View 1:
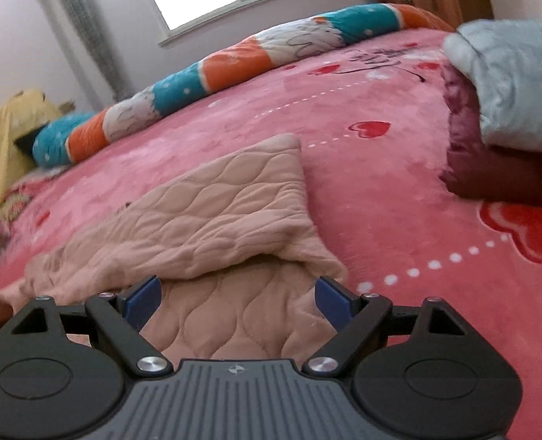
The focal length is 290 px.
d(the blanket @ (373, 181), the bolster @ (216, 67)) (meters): 0.766
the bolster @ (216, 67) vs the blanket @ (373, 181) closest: blanket
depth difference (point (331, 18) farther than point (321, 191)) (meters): 0.518
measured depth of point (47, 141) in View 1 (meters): 0.909
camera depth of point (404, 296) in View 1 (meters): 0.176
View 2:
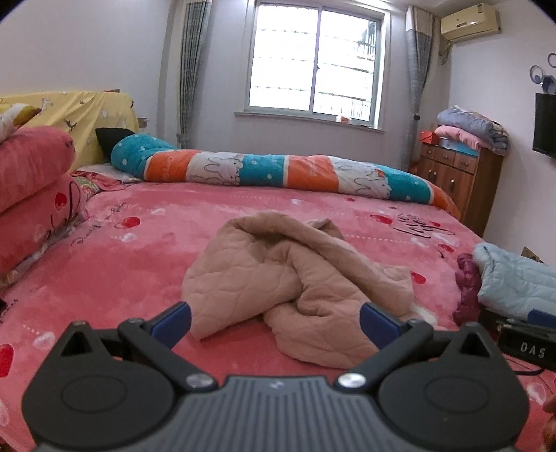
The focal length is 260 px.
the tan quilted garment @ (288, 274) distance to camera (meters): 0.397
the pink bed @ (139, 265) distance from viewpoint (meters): 0.503
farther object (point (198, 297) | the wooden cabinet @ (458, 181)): wooden cabinet @ (458, 181)
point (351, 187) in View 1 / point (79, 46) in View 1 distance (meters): 2.521
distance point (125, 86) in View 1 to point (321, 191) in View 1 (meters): 2.453
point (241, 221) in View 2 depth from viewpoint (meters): 0.463
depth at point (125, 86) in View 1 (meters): 2.062
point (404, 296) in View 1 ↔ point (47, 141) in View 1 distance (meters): 1.306
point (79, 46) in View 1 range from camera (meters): 1.643
